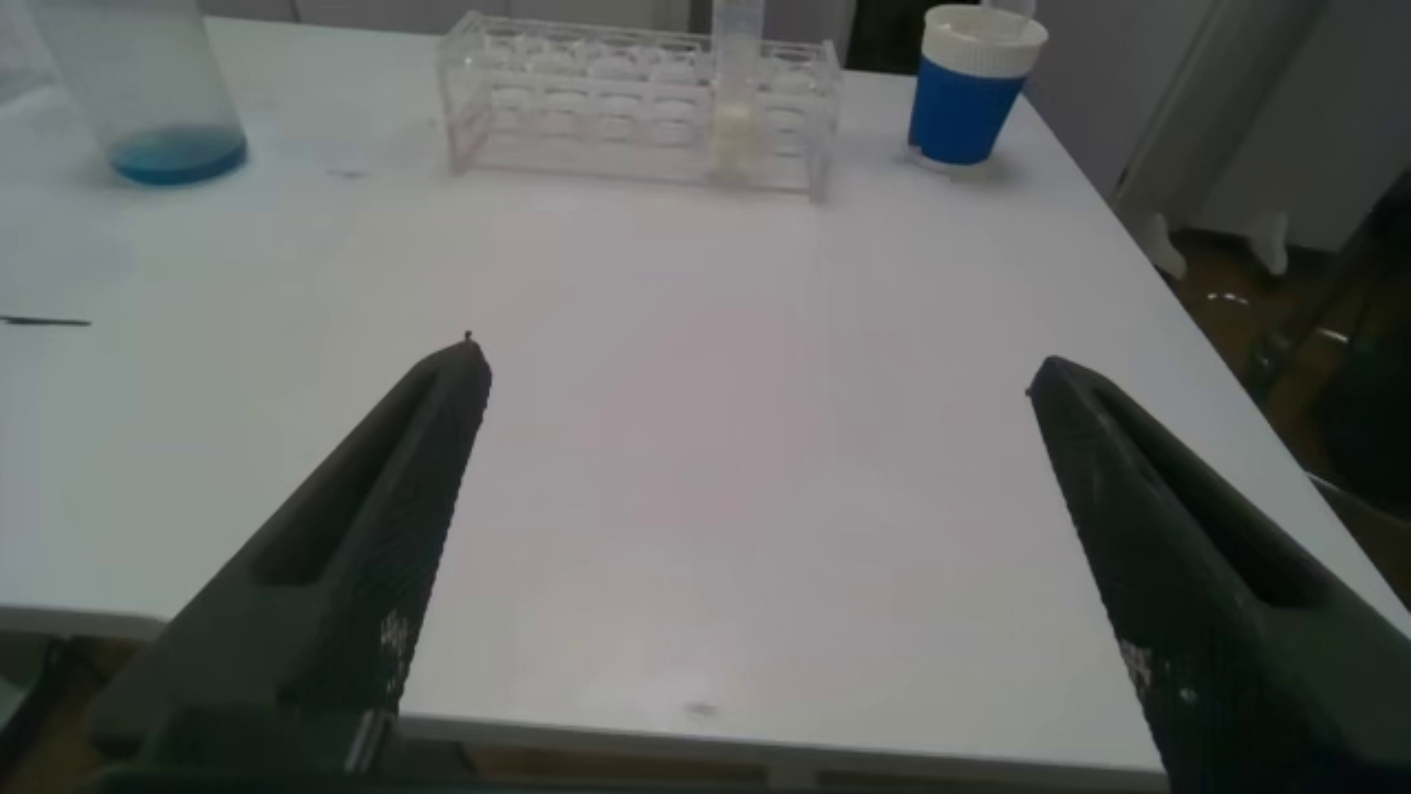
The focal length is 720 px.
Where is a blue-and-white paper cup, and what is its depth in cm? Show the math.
Pixel: (977, 67)
Opposite edges: (917, 81), (1017, 96)
Span in pixels = sqrt((1017 - 917)^2 + (96 - 81)^2) = 101 px
Real span: about 6.4 cm
Depth = focal length * real span / span in pixels = 720 * 6.4 / 101 = 45.6 cm
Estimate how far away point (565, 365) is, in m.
0.33
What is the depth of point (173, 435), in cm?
28.6
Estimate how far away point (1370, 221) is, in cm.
87.4
